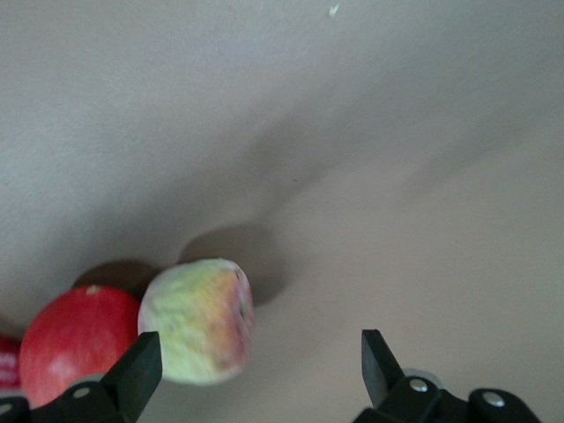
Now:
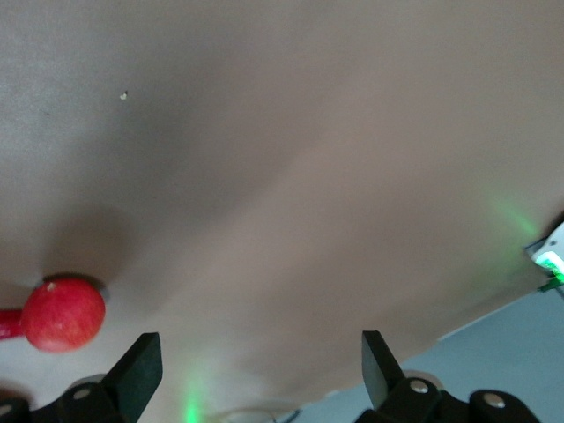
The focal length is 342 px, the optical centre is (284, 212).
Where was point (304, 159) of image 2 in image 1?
[491, 173]
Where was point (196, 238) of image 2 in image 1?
[313, 265]
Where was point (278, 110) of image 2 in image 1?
[491, 92]
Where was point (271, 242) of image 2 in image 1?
[401, 299]
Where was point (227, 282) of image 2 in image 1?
[317, 356]
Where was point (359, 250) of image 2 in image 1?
[497, 340]
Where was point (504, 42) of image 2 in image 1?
out of view
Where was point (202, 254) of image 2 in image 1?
[308, 296]
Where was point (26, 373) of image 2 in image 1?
out of view
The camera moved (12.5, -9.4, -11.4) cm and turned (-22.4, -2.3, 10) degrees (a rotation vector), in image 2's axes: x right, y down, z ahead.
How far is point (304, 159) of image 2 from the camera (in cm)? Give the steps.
In image 1: (491, 173)
Lens distortion: small
Without the rotation = (491, 173) rotated by (22.4, 2.3, -10) degrees = (521, -27)
Shift in x = 521 − 304 = 217 px
Pixels from centre = 521 − 284 = 237 px
Depth = (focal length × move right − pixels from centre × move ahead) ÷ shift = (342 × 12.5 − 237 × (-11.4)) ÷ 217 = (4275 − (-2701.8)) ÷ 217 = 6976.8 ÷ 217 = 32.2 cm
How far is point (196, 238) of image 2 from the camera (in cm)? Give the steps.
In image 1: (313, 265)
Lens distortion: small
Without the rotation = (313, 265) rotated by (22.4, 2.3, -10) degrees = (325, 123)
Shift in x = 325 − 196 = 129 px
Pixels from centre = 325 − 284 = 41 px
Depth = (focal length × move right − pixels from centre × move ahead) ÷ shift = (342 × 12.5 − 41 × (-11.4)) ÷ 129 = (4275 − (-467.4)) ÷ 129 = 4742.4 ÷ 129 = 36.8 cm
